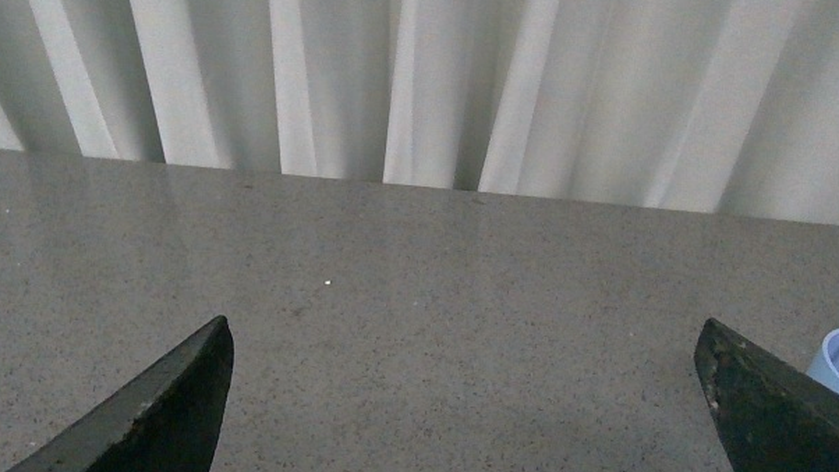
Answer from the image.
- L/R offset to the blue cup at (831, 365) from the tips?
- 242 millimeters right or so.
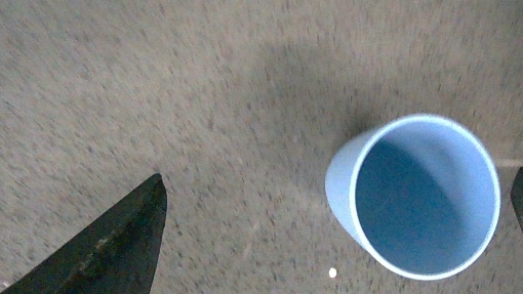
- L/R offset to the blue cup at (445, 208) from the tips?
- 71 millimeters right or so.
